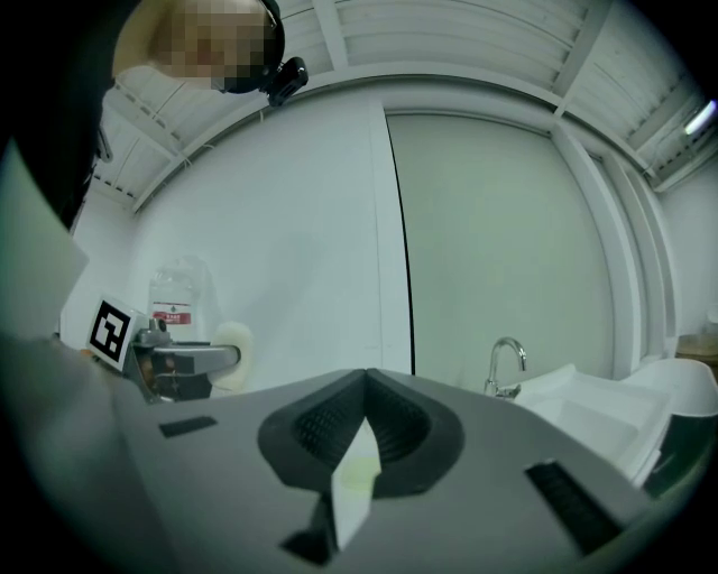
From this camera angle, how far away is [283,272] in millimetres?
641

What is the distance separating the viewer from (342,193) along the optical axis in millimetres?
661

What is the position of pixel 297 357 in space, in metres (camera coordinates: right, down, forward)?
(-0.235, 0.270, 0.576)

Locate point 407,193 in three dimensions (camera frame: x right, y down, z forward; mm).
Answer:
(236, -463, 783)

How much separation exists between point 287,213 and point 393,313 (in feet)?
2.02

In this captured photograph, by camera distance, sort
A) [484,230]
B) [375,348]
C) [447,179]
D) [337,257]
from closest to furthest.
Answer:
[375,348], [337,257], [484,230], [447,179]

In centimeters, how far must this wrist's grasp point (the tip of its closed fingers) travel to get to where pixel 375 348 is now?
46.7

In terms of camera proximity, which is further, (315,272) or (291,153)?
(291,153)

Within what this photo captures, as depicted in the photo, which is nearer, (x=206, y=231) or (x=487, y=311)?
(x=487, y=311)

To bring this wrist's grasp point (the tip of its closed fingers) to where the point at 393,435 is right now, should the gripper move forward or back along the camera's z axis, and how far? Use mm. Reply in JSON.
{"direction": "back", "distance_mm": 36}

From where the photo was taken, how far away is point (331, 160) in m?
0.71

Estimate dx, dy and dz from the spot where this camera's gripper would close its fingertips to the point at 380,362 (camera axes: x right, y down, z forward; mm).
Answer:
(72, 209, 425)

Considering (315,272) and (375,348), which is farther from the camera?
(315,272)

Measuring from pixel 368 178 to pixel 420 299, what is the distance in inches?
22.20

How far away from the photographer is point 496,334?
2.003ft

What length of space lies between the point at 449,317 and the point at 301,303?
0.60 meters

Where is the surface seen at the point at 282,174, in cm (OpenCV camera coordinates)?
(-41.5, -57.7, 74.6)

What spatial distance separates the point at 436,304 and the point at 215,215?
4.268 ft

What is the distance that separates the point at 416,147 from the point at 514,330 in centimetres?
112.3

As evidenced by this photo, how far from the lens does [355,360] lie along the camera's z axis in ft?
1.79

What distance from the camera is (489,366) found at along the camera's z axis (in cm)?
59.1

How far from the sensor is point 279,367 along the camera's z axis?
1.906ft

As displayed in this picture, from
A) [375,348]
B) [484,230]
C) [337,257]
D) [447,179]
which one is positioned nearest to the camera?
[375,348]

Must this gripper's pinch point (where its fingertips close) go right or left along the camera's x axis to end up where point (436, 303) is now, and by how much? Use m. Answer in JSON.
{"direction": "right", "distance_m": 0.326}

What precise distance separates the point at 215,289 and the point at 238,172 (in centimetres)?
77.4

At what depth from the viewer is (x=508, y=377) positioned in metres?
0.56

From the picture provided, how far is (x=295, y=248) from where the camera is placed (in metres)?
0.65
